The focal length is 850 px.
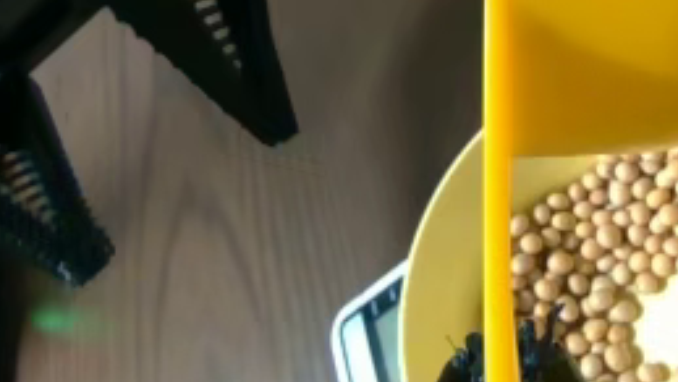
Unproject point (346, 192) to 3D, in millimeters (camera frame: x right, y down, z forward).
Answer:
(5, 0, 385)

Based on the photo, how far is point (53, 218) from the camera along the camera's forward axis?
31.0cm

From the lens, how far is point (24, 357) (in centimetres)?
52.7

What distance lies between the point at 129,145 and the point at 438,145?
232 millimetres

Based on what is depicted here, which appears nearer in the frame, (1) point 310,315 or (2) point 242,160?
(1) point 310,315

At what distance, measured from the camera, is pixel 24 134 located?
318mm

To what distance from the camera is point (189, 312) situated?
1.431ft

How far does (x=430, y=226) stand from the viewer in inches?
9.33

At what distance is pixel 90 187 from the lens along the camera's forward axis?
0.539 metres

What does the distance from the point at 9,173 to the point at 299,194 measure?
13.5 centimetres

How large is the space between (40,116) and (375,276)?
141mm

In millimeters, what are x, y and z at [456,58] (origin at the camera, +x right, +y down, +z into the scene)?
(52, -57, 363)

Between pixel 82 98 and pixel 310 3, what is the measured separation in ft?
0.665

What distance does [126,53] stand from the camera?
55.9 cm

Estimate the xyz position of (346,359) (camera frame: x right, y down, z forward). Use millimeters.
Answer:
(5, 64, 336)

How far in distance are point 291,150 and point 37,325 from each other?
20.6cm

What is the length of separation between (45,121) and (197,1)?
0.103m

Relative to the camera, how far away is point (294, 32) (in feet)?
1.469

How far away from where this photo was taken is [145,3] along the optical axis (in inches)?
9.16
